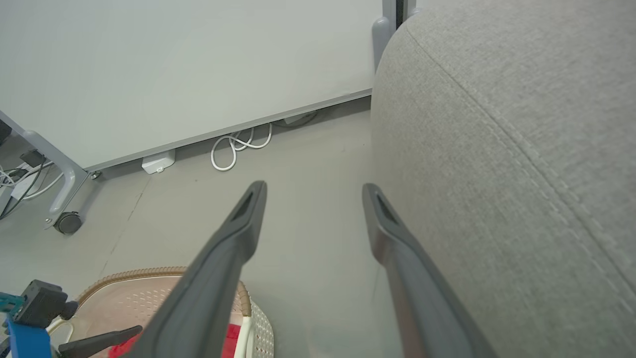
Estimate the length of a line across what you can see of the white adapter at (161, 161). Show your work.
Actual size ≈ 9.9 cm
Opposite edges: (142, 167), (174, 158)
Size in pixels = √((174 − 142)² + (167 − 158)²) = 33 px
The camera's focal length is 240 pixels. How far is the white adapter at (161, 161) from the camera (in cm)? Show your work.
Depth = focal length × actual size / size in pixels = 240 × 9.9 / 33 = 72.0 cm
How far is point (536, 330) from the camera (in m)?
0.097
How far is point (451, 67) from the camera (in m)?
0.178
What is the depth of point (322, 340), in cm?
37.5
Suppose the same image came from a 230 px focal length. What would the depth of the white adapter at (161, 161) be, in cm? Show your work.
Depth = focal length × actual size / size in pixels = 230 × 9.9 / 33 = 69.0 cm
